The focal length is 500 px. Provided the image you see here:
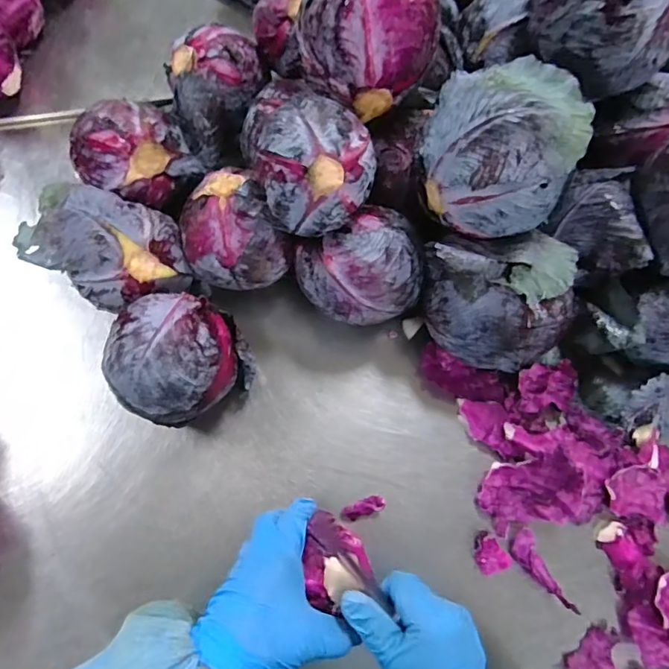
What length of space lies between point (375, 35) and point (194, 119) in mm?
218

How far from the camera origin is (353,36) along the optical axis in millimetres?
411

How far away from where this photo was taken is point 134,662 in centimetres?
30.6

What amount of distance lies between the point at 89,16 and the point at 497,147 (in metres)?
0.597

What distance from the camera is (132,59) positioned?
0.646 metres

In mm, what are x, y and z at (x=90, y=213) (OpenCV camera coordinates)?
(-223, -111, 456)

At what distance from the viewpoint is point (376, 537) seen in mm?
496

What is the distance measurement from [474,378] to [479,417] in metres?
0.042

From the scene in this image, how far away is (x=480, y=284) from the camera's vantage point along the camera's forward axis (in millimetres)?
438

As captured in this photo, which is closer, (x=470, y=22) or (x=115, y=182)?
(x=115, y=182)

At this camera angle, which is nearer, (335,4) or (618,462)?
(335,4)

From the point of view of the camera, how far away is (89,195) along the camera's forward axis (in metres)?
0.476

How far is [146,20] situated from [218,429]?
55.1cm

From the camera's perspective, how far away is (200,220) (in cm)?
47.2

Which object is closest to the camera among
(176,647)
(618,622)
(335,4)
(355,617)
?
(176,647)

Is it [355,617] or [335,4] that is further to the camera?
[335,4]

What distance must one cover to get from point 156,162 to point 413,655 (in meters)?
0.494

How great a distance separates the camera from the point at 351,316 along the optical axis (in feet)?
1.590

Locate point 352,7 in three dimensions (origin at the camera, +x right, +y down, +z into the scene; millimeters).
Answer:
(15, -265, 403)

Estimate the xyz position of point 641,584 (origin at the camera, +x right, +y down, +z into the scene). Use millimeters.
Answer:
(289, 235, 470)

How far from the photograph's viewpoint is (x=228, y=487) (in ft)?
1.676

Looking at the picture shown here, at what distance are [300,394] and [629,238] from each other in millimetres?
350

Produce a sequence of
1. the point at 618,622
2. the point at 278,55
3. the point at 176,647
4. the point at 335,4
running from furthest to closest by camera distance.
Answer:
the point at 278,55
the point at 618,622
the point at 335,4
the point at 176,647
